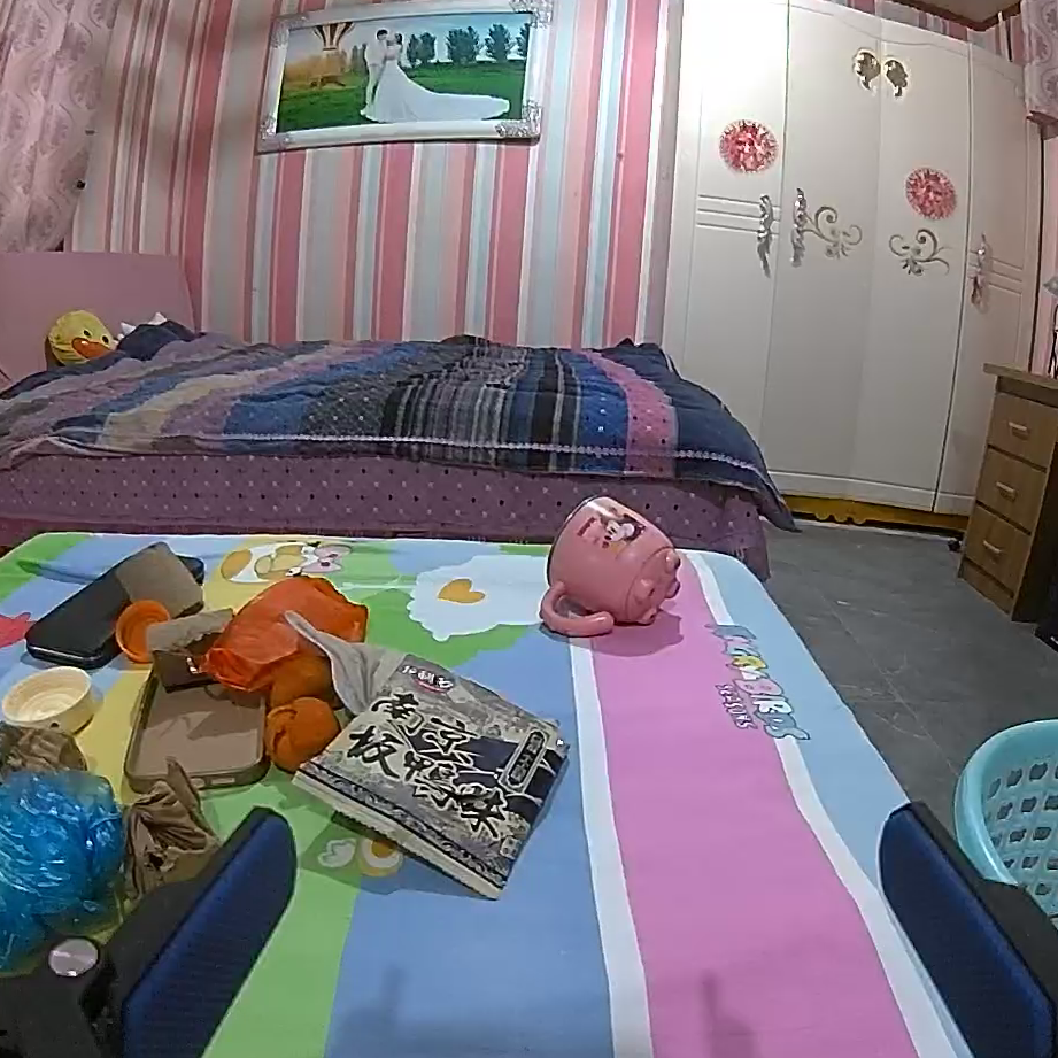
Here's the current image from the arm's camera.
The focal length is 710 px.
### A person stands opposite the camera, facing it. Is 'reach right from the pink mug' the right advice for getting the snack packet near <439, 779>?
yes

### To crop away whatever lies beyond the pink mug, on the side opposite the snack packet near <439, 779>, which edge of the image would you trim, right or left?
right

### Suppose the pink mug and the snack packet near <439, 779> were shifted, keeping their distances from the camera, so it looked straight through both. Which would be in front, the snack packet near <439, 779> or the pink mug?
the snack packet

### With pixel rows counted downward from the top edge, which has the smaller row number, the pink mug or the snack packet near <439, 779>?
the pink mug

